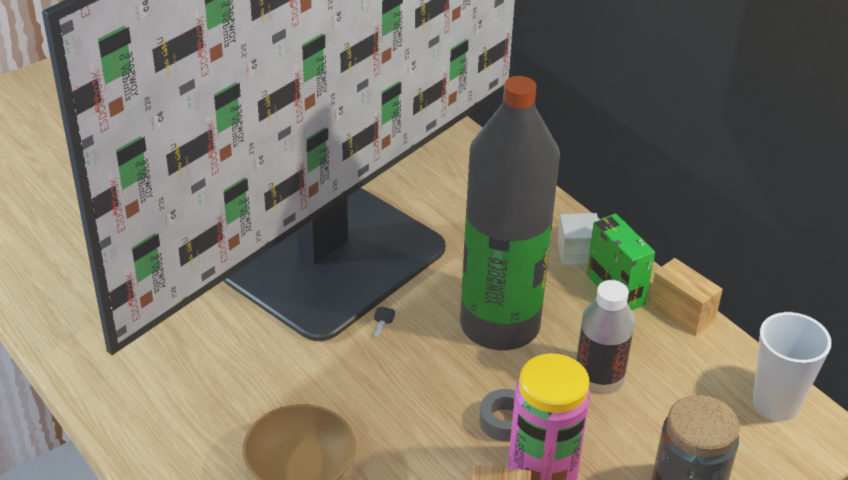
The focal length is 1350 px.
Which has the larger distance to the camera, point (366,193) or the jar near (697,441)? Point (366,193)
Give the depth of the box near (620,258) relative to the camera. 144 cm
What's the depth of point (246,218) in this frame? 136 cm
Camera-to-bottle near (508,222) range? 131 cm
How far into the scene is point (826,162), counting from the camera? 170 cm
